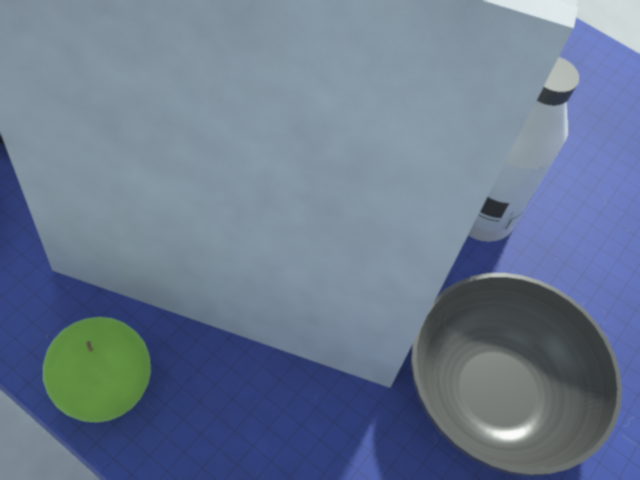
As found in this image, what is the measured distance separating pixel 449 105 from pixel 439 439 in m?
0.285

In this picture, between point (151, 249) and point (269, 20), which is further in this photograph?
point (151, 249)

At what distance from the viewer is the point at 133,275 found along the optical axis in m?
0.514

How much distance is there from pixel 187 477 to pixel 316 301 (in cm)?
13.9

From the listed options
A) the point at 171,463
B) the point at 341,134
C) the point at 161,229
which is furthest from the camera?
the point at 171,463

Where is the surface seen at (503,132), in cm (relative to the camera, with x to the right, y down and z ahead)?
(7.1, -4.2, 30.2)

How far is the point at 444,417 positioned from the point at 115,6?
332mm

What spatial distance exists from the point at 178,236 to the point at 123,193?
0.041 meters

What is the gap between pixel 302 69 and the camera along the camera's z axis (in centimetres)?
30.9

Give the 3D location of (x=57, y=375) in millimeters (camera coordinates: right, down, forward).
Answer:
(-154, 79, 457)

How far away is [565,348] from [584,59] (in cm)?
30.9

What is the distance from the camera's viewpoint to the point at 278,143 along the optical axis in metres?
0.352

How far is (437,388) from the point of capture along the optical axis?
0.524 meters

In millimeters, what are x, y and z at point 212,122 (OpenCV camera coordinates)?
(-49, -53, 355)

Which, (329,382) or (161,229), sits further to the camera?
(329,382)

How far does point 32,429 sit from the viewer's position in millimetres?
1248

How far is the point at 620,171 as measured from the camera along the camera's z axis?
2.144ft

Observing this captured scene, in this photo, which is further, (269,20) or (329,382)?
(329,382)

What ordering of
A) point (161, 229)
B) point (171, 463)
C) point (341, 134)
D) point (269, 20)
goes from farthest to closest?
point (171, 463) > point (161, 229) > point (341, 134) > point (269, 20)

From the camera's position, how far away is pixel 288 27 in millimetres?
293

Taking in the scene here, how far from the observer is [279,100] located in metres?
0.328

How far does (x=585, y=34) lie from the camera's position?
73.8cm

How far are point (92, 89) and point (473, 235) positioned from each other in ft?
1.091
